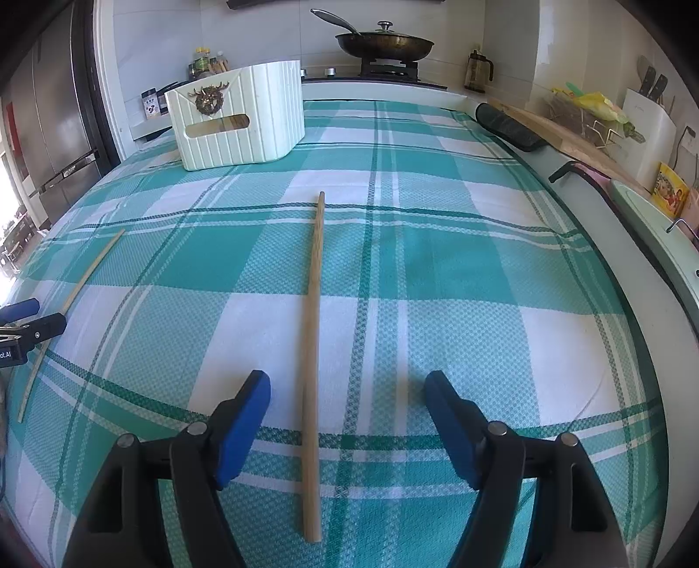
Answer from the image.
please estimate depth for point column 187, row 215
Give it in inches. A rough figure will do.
I'd estimate 8in.
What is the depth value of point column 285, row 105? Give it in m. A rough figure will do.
0.24m, roughly.
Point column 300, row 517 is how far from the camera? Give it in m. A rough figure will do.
That's 0.08m.
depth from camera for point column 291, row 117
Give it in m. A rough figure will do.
Around 0.27m.
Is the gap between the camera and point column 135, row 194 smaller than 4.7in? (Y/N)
N
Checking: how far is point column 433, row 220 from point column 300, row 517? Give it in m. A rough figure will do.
Around 0.21m.
